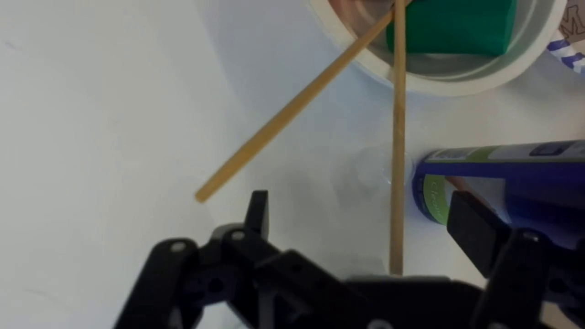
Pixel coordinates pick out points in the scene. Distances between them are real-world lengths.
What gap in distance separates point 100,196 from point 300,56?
0.469 ft

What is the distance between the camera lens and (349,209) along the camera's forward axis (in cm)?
21.8

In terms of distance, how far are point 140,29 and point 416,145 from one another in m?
0.19

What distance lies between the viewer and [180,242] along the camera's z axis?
109mm

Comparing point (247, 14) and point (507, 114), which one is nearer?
point (247, 14)

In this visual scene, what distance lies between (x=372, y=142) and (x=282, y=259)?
0.473 ft

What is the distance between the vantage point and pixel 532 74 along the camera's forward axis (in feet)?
0.82

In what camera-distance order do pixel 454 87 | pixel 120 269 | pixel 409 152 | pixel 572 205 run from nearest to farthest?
pixel 572 205
pixel 454 87
pixel 120 269
pixel 409 152

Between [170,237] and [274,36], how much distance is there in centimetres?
13.6

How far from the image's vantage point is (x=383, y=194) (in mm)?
224

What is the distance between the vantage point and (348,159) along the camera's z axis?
0.715ft

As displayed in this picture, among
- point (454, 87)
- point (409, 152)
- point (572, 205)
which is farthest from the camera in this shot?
point (409, 152)

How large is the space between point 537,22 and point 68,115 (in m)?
0.26

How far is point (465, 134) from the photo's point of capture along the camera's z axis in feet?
0.78

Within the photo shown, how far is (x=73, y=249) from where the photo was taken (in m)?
0.18

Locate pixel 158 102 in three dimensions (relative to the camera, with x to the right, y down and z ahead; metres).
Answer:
(-0.078, -0.036, 0.192)

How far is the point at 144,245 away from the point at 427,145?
19.1 centimetres

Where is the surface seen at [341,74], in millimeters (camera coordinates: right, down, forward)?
(30, -59, 217)

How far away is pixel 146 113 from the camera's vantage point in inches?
7.49

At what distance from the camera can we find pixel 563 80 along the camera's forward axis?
0.26 meters

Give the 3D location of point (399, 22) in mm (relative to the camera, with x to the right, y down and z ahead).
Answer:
(49, -68, 158)

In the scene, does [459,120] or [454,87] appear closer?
[454,87]

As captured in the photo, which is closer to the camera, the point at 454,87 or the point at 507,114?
the point at 454,87
